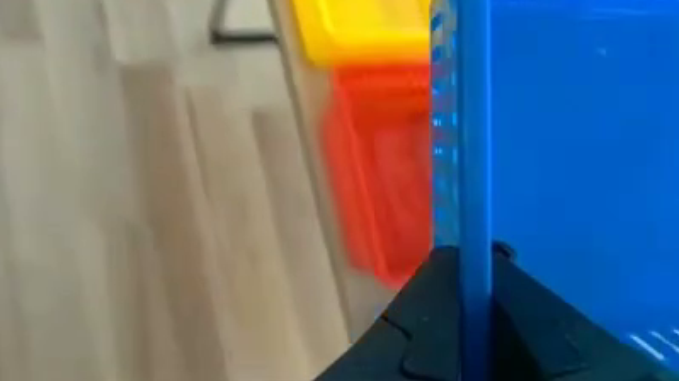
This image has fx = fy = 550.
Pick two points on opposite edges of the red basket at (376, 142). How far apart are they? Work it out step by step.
Physical size: about 11.7 cm
Edges: (374, 67), (380, 278)
Apparent size = sqrt((380 - 374)^2 + (278 - 67)^2) = 211 px
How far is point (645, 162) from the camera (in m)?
0.199
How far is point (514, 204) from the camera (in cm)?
18.8
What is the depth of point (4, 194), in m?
0.359
